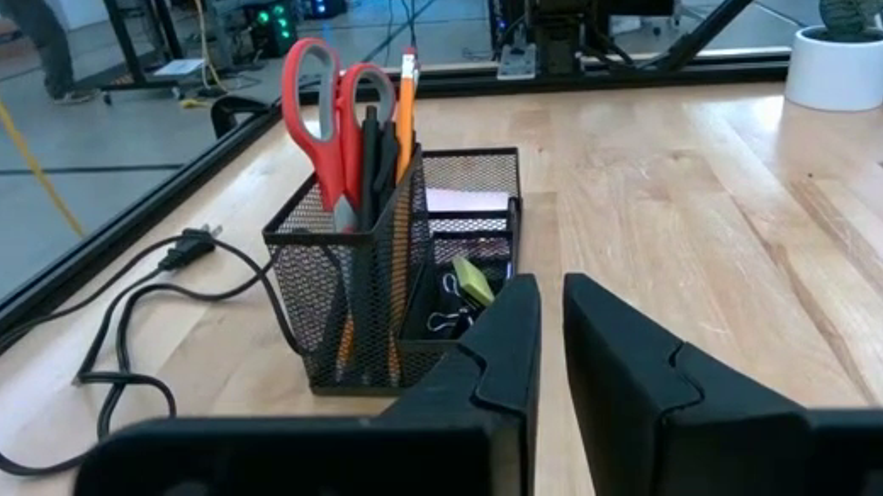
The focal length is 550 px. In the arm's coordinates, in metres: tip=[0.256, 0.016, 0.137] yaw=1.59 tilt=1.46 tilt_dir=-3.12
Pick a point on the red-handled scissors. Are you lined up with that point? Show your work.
Red-handled scissors: at (340, 146)
Spot straight below the gripper: below the picture
Offset right in the picture ≈ -0.095 m
Offset up in the picture ≈ 0.183 m
Picture right, in the arm's axes = (cos(yaw), sin(yaw)) = (cos(1.59), sin(1.59)) = (-0.019, 1.000)
Picture up, in the arm's axes = (-sin(yaw), cos(yaw)) = (-1.000, -0.019)
Move = offset right × picture right + offset up × picture up = -0.095 × (-0.019, 1.000) + 0.183 × (-1.000, -0.019) = (-0.181, -0.098) m
Goal = tip + move = (0.256, 0.016) + (-0.181, -0.098) = (0.075, -0.082) m
Distance to move = √((-0.181)² + (-0.098)²) = 0.206 m
Lined up (within 0.02 m)? 0.206 ≥ 0.02, so no
